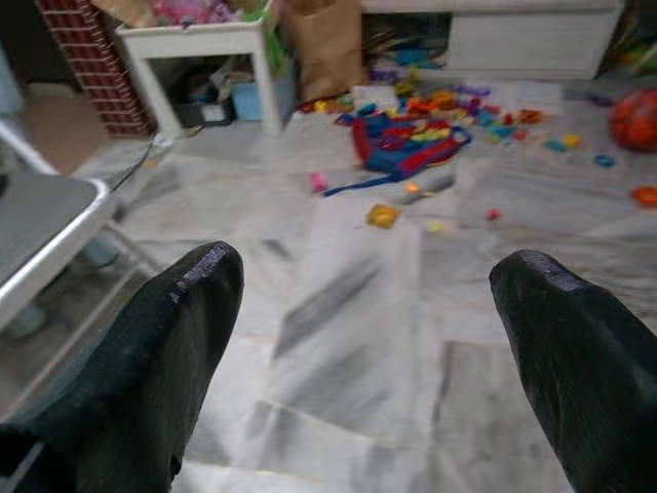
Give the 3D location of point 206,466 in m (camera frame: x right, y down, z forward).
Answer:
(-0.232, 0.430, 0.801)

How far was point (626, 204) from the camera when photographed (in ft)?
3.777

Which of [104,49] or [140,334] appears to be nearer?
[140,334]

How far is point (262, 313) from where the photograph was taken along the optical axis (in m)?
1.011

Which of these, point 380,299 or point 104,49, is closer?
point 380,299

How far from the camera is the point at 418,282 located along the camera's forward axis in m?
1.029

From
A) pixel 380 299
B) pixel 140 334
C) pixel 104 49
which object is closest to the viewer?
pixel 140 334

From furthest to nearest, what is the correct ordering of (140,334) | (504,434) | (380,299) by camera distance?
(380,299), (504,434), (140,334)

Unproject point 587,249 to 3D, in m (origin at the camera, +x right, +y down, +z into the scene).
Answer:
(0.664, 0.013, 1.053)

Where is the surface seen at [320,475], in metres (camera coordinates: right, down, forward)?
(-0.012, 0.431, 0.775)

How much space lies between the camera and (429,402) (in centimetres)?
84.2

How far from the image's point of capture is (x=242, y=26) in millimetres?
1256

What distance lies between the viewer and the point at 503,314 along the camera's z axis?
3.92 inches

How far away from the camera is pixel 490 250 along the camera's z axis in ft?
3.545

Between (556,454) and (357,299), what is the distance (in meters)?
0.941

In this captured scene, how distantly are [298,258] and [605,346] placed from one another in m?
1.063

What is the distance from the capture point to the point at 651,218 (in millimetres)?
1107

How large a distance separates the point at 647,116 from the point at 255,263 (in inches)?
47.40

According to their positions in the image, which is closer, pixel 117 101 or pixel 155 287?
pixel 155 287

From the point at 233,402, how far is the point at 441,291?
539mm

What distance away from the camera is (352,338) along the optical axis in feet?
3.104

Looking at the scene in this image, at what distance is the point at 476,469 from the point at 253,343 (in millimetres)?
522

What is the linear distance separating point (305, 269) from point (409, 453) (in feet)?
1.627
